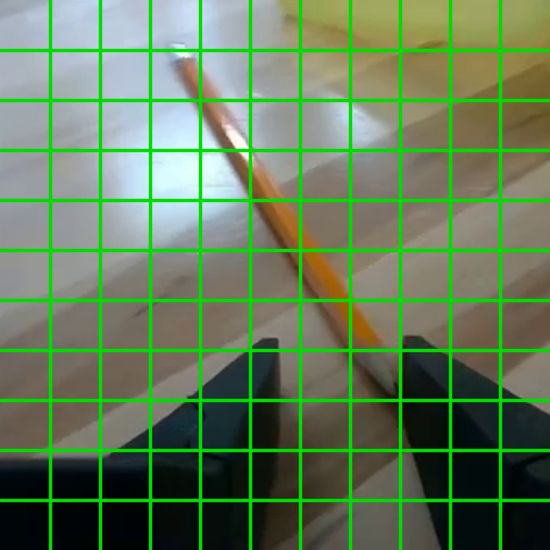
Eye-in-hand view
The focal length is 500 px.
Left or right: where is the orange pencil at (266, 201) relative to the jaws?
left
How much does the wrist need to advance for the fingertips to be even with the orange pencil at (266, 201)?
0.034 m
